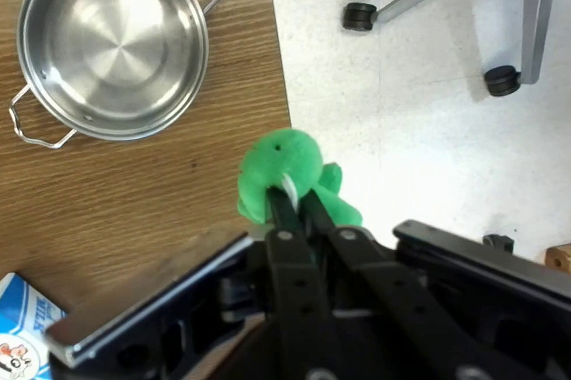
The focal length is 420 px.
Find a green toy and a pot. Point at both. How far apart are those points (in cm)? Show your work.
Green toy: pixel (284, 157), depth ≈ 16.8 cm
Pot: pixel (115, 56), depth ≈ 24.9 cm
Difference across the image ≈ 10.8 cm
Depth difference = 24.9 − 16.8 = 8.1 cm
Straight-line distance = √(difference across the image² + depth difference²) = √(10.8² + 8.1²) = 13.5 cm
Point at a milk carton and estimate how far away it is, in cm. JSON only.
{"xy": [14, 325], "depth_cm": 25.0}
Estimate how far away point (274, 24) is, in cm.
26.0
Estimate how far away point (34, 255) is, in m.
0.29
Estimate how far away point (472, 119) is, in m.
1.02
